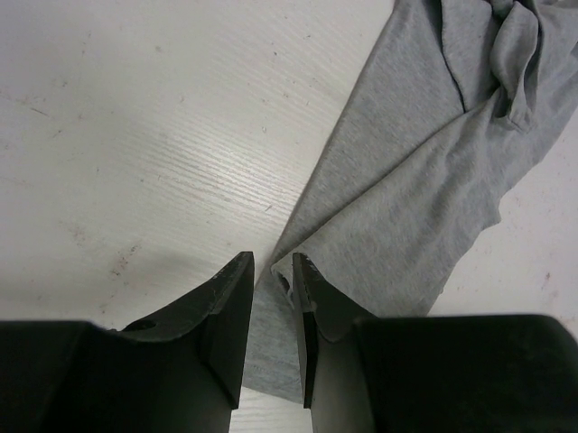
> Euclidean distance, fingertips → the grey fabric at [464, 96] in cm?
25.4
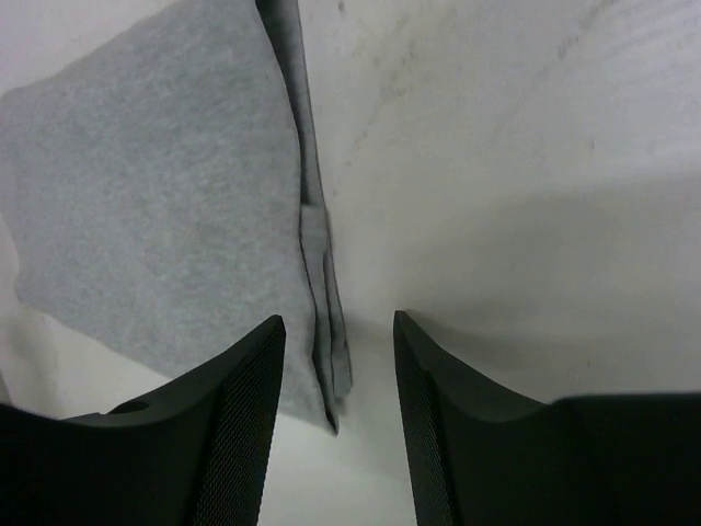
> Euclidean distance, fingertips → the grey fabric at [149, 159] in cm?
14.9
